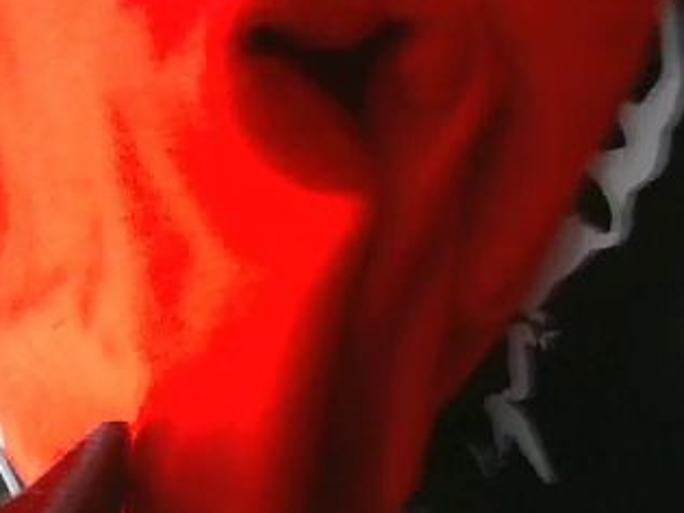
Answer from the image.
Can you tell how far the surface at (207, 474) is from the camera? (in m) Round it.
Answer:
Around 0.11 m.
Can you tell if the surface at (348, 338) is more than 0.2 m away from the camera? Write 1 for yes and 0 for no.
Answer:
0
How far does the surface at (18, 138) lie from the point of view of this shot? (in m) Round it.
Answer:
It's roughly 0.18 m from the lens.
